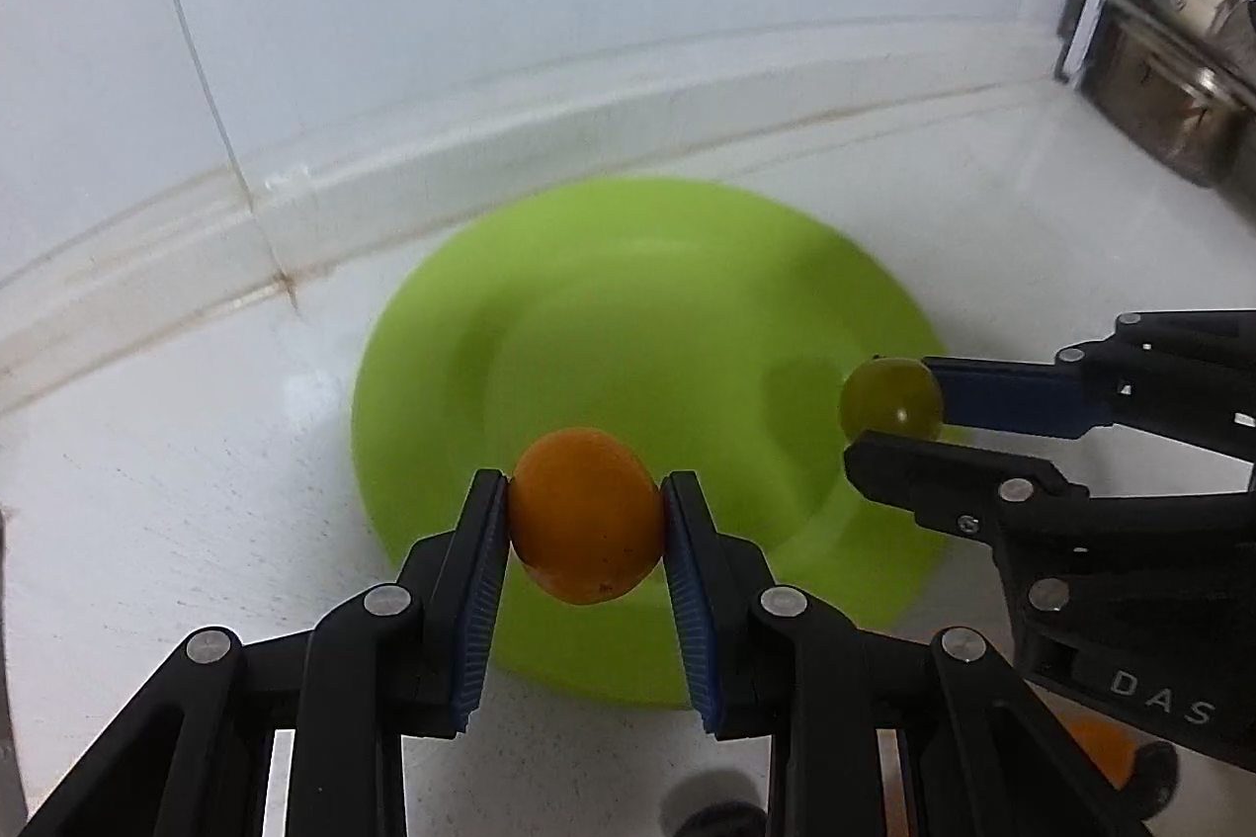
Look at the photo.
**Pick the item nearer the photo's left edge: the speckled yellow fruit at (x=889, y=396) or the small orange fruit at (x=582, y=499)?**
The small orange fruit.

**After rotating the image 360 degrees, is the speckled yellow fruit at (x=889, y=396) on the right or left of the small orange fruit at (x=582, y=499)?**
Right.

